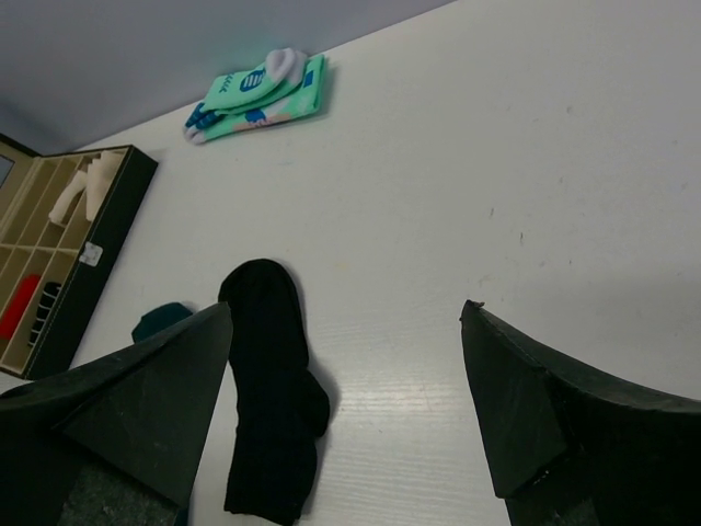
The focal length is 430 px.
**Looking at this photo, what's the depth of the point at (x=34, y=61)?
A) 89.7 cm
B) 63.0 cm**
B

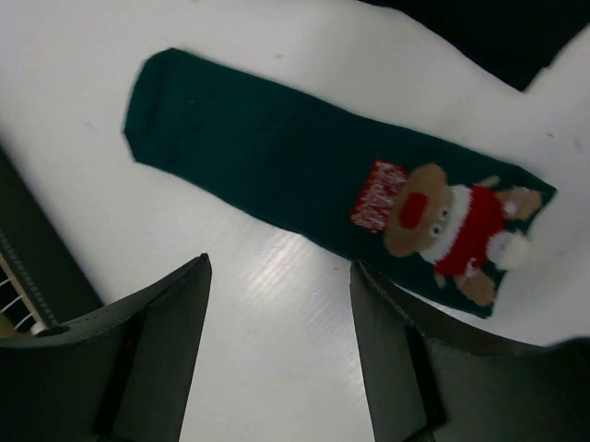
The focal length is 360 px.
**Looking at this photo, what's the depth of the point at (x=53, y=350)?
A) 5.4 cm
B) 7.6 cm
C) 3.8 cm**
A

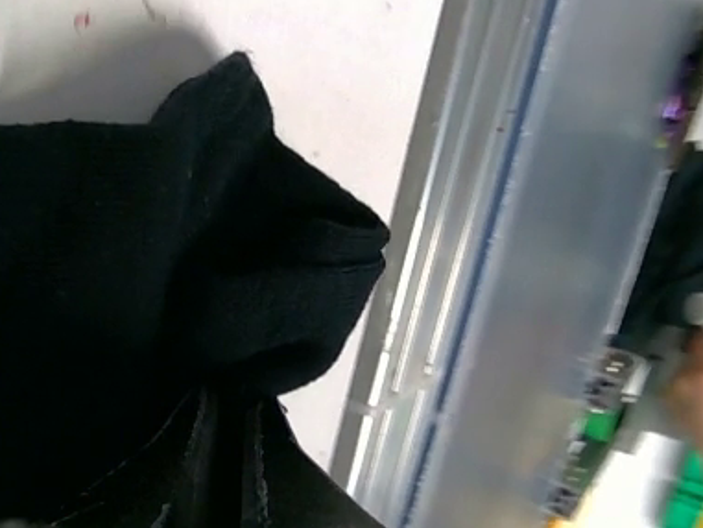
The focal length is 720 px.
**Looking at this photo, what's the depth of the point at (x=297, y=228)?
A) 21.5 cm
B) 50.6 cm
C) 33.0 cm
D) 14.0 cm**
D

